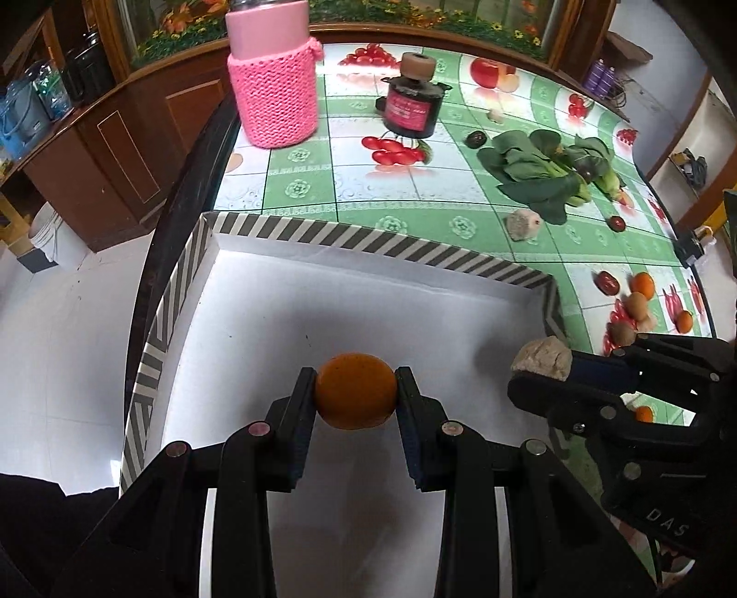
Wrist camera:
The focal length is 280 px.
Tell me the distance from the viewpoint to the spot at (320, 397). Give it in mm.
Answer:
Depth: 102 mm.
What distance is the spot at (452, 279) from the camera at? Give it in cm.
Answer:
16.9 cm.
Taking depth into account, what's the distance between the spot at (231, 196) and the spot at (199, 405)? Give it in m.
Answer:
The distance is about 0.166 m.
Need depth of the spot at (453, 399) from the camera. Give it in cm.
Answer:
That's 14.9 cm.
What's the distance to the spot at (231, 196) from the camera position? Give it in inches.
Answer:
Close to 8.3 in.
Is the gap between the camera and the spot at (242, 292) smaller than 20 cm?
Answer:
yes
